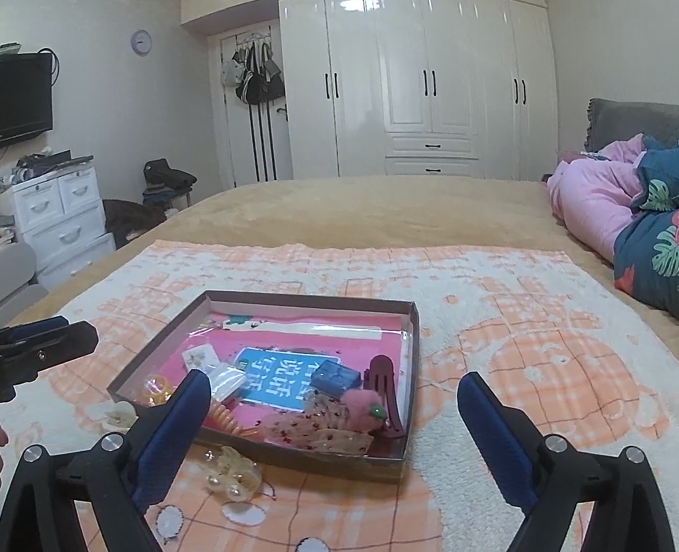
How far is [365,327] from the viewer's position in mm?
407

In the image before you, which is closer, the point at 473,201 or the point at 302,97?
the point at 473,201

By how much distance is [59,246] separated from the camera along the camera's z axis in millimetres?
1101

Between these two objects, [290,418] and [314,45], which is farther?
[314,45]

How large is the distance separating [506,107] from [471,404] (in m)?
2.85

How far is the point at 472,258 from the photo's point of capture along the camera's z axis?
0.59 meters

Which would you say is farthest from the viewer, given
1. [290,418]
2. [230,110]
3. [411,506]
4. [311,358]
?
[230,110]

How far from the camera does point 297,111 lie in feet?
8.03

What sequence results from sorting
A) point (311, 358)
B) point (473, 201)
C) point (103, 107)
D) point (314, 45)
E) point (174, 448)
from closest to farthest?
point (174, 448) < point (311, 358) < point (473, 201) < point (103, 107) < point (314, 45)

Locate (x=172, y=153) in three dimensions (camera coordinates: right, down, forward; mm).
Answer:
(-1461, -1092, 2427)

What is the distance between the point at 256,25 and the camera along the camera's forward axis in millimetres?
2503

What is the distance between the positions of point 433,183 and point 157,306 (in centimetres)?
128.7

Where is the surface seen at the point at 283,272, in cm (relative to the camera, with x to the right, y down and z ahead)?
(-10.0, -0.6, 57.1)

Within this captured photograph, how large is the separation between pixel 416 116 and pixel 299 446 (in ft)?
8.62

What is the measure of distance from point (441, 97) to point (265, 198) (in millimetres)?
1854

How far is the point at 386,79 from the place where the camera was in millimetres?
2239

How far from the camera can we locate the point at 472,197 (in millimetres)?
1148

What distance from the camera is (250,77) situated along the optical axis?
274.0 centimetres

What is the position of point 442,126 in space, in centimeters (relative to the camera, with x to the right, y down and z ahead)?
(83.6, -121.5, 233.4)

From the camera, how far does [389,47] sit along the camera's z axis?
210.8 centimetres

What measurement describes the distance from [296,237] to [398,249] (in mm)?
252

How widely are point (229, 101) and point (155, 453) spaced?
142.75 inches

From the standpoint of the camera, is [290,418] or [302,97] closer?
[290,418]
